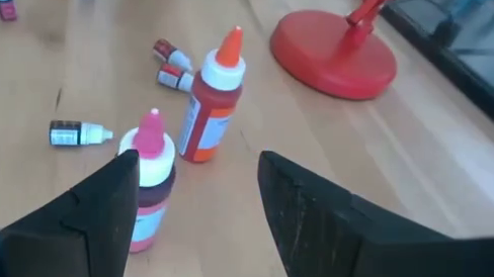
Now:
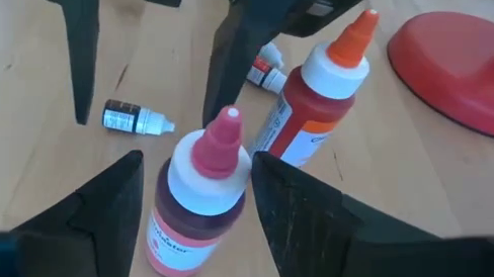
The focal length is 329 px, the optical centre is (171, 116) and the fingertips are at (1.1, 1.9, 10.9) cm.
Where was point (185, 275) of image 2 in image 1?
[145, 245]
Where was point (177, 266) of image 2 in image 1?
[138, 237]
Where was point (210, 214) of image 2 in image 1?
[150, 185]
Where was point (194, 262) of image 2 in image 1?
[150, 230]
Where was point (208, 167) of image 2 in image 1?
[144, 151]
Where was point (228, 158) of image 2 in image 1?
[156, 142]
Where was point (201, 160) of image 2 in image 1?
[139, 147]
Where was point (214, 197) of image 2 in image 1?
[151, 172]
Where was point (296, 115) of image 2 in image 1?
[204, 107]
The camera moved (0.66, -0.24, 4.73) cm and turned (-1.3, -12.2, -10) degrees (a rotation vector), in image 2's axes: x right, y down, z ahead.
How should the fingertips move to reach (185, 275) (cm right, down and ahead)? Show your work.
Same point in image 1: (145, 245)
Lens distortion: small
Corrected for the turn = (145, 245) rotated by (1.3, 12.2, 10) degrees = (194, 236)
Parallax in y = 236 - 275 = -39 px
Pixels from centre = 236 - 116 = 120 px
Depth = (focal length * move down - pixels from centre * move ahead) / parallax = (329 * (-0.24) - 120 * 4.73) / (-39) = (-78.96 - 567.6) / (-39) = -646.56 / (-39) = 16.6 cm
Right of the camera = (x - centre x) * depth / focal length = (185 - 171) * 16.6 / 329 = 0.7 cm
Down from the camera = (y - centre y) * depth / focal length = (275 - 116) * 16.6 / 329 = 8.0 cm
Offset = (right, down, depth) - fingertips = (0.7, 8.0, 16.6) - (1.1, 1.9, 10.9) = (-0.4, 6.1, 5.7) cm
If I closed now, would that point be between the fingertips? no
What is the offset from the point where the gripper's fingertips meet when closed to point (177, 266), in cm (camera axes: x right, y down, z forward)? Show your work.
Same point in image 1: (138, 237)
Lens distortion: small
Corrected for the turn = (138, 237) rotated by (1.3, 12.2, 10) degrees = (188, 227)
Parallax in y = 227 - 266 = -39 px
Pixels from centre = 227 - 116 = 111 px
Depth = (focal length * move down - pixels from centre * move ahead) / parallax = (329 * (-0.24) - 111 * 4.73) / (-39) = (-78.96 - 525.03) / (-39) = -603.99 / (-39) = 15.5 cm
Right of the camera = (x - centre x) * depth / focal length = (177 - 171) * 15.5 / 329 = 0.3 cm
Down from the camera = (y - centre y) * depth / focal length = (266 - 116) * 15.5 / 329 = 7.1 cm
Offset = (right, down, depth) - fingertips = (0.3, 7.1, 15.5) - (1.1, 1.9, 10.9) = (-0.8, 5.2, 4.6) cm
If I closed now, would that point be between the fingertips? no
